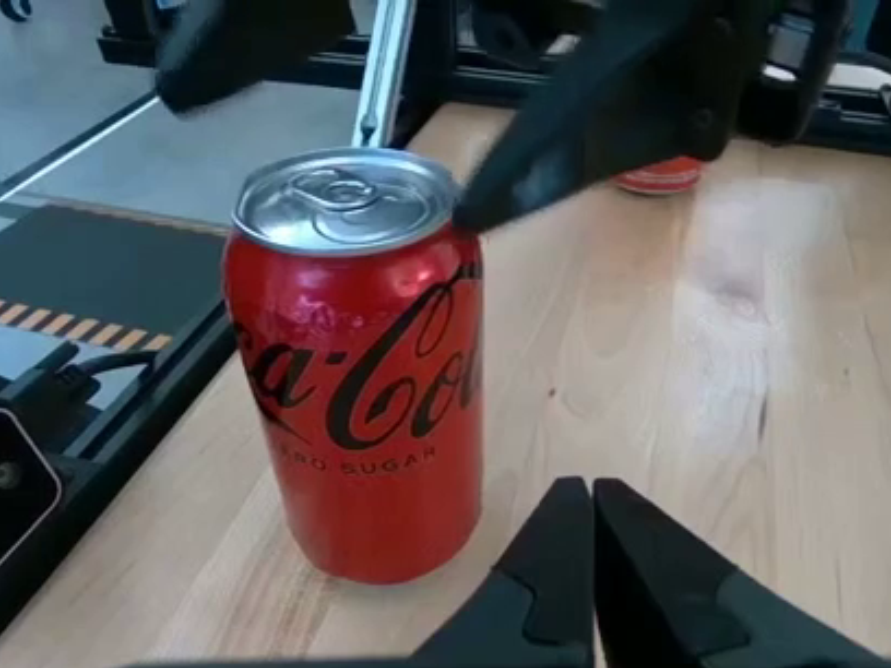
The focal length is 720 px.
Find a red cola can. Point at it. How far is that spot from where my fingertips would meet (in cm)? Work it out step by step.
Where the fingertips would meet: at (590, 512), depth ≈ 10.9 cm
Red cola can: at (354, 269), depth ≈ 15.3 cm
Forward = object depth − fingertip depth = 15.3 − 10.9 = 4.4 cm
Right of the fingertips ≈ -4.6 cm
Down from the fingertips ≈ -4.5 cm
Straight-line distance = √(forward² + right² + down²) = √(4.4² + (-4.6)² + (-4.5)²) = 7.8 cm
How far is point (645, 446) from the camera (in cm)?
28.0
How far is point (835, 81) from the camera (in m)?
0.520
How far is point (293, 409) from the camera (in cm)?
17.3
